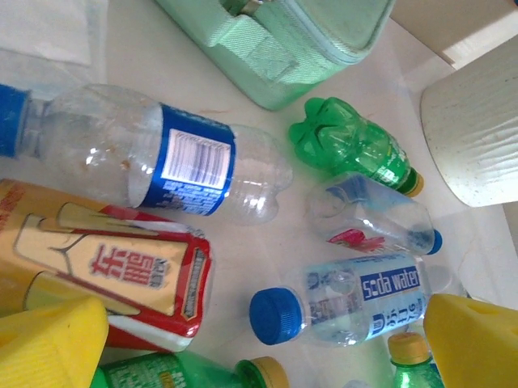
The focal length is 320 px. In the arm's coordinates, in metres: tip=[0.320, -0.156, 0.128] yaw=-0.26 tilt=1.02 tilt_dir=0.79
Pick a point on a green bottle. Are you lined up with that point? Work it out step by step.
Green bottle: pixel (356, 149)
Going straight down, the gripper lands at: (184, 315)
Offset right in the picture ≈ 0.142 m
Offset up in the picture ≈ 0.129 m
Picture right, in the arm's axes = (cos(yaw), sin(yaw)) = (cos(-0.26), sin(-0.26)) = (0.966, -0.257)
Picture up, in the arm's axes = (-sin(yaw), cos(yaw)) = (0.257, 0.966)
Move = offset right · picture right + offset up · picture up = 0.142 · (0.966, -0.257) + 0.129 · (0.257, 0.966) = (0.170, 0.088) m
Goal = tip + move = (0.320, -0.156) + (0.170, 0.088) = (0.490, -0.068) m
Distance to move = √(0.170² + 0.088²) = 0.191 m
Lined up (within 0.02 m)? 0.191 ≥ 0.02, so no
